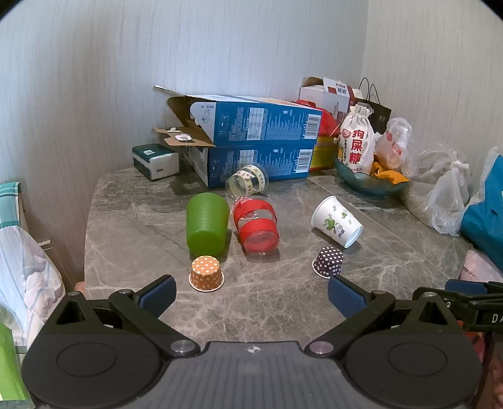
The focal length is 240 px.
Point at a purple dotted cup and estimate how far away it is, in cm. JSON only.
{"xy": [328, 262], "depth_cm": 32.7}
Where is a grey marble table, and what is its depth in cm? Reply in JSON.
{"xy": [267, 302], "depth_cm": 29.1}
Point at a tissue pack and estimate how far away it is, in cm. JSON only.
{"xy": [156, 161], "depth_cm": 53.0}
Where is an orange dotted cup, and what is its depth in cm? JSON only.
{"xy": [207, 273], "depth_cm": 28.7}
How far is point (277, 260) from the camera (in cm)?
35.9
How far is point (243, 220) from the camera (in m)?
0.36
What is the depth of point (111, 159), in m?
0.59
